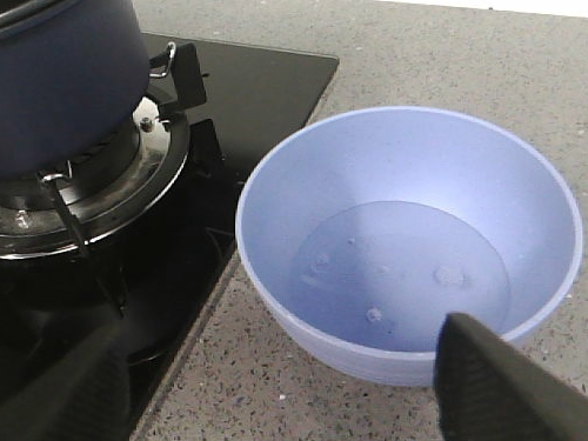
Q1. Pick the farther one: point (586, 251) or point (154, 145).
A1. point (154, 145)

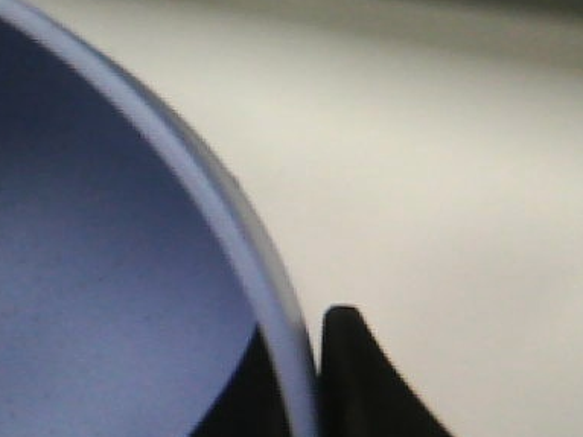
Q2. Pick the farther one: point (25, 264) or point (258, 332).
A2. point (25, 264)

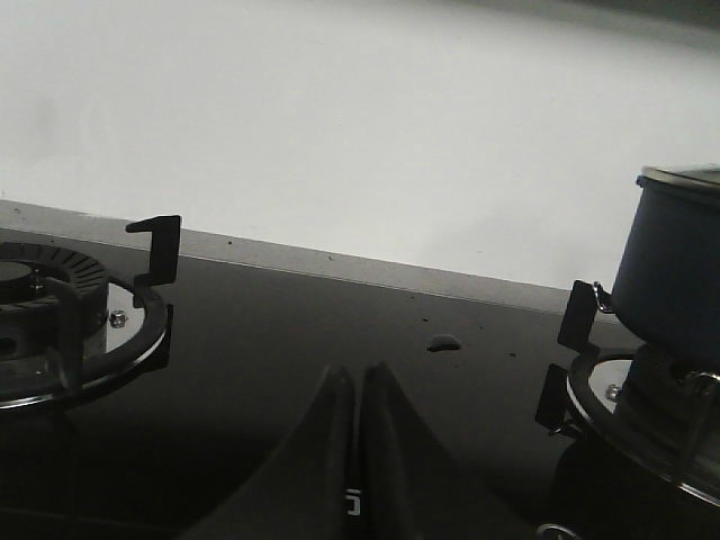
Q3. Pick the farther one: point (609, 361) or point (654, 186).
A3. point (609, 361)

